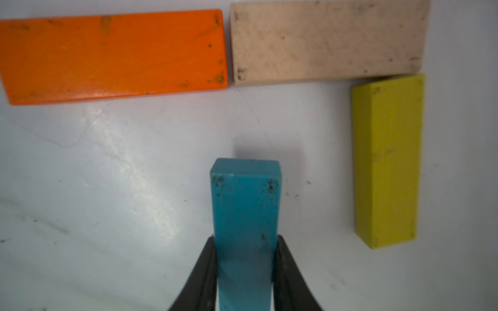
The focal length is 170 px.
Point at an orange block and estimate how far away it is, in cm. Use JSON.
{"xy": [87, 57], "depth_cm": 6.9}
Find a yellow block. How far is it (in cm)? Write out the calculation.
Pixel: (388, 103)
Edges: (388, 80), (388, 245)
Span in pixels = 245 - 80 = 165 px
Actual span ≈ 8.9 cm
Depth = focal length * actual span / span in pixels = 170 * 8.9 / 165 = 9.2 cm
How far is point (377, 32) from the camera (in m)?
0.077
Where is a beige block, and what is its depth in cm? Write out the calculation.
Pixel: (296, 40)
Edges: (231, 44), (426, 32)
Span in pixels = sqrt((426 - 231)^2 + (44 - 32)^2) = 195 px
Actual span ≈ 8.9 cm
Depth = focal length * actual span / span in pixels = 170 * 8.9 / 195 = 7.8 cm
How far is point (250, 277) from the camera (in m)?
0.081
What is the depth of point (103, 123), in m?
0.086
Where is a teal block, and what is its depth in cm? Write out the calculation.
Pixel: (246, 182)
Edges: (214, 234), (276, 234)
Span in pixels = 276 - 214 = 62 px
Actual span ≈ 2.7 cm
Depth = focal length * actual span / span in pixels = 170 * 2.7 / 62 = 7.4 cm
